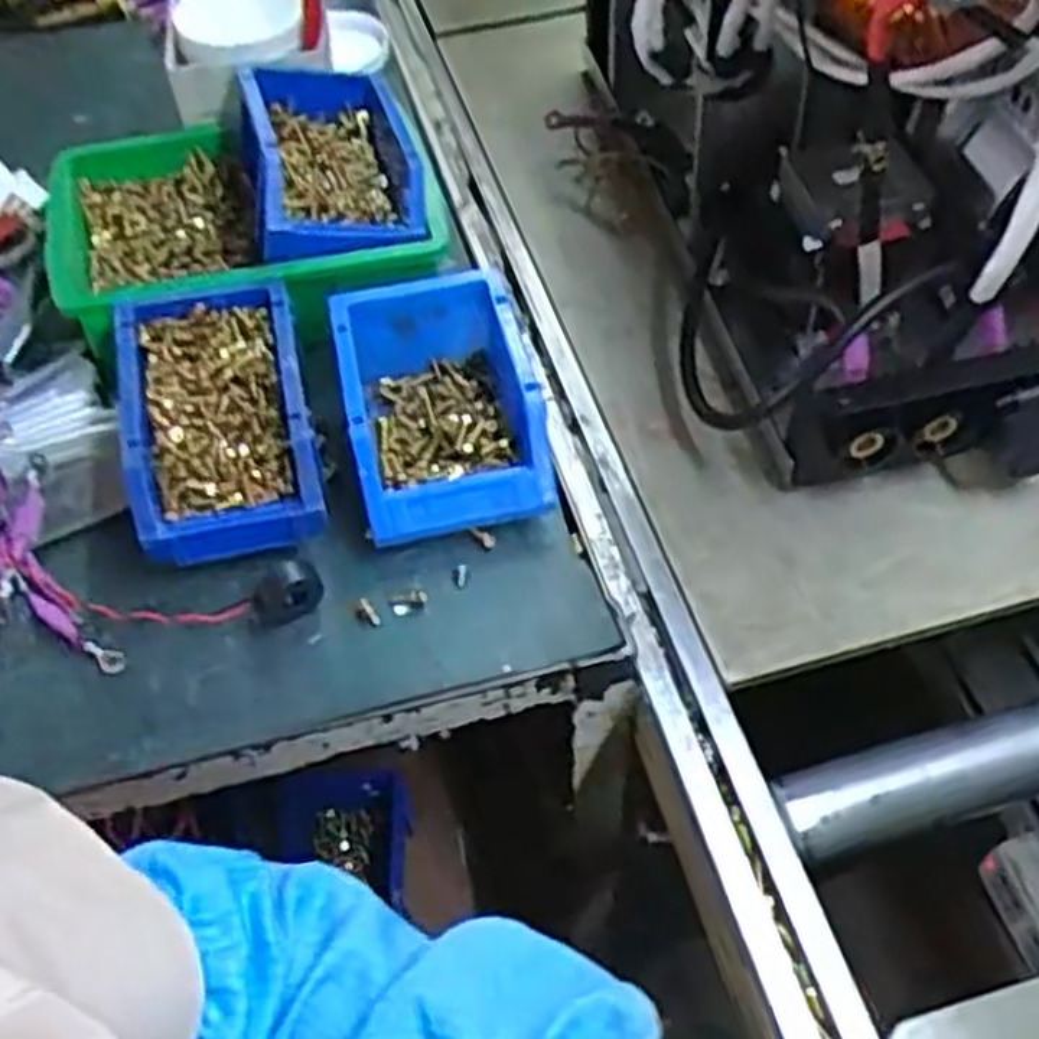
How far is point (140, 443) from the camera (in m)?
0.61
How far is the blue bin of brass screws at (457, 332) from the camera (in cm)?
65.1
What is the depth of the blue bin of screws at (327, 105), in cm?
72.8
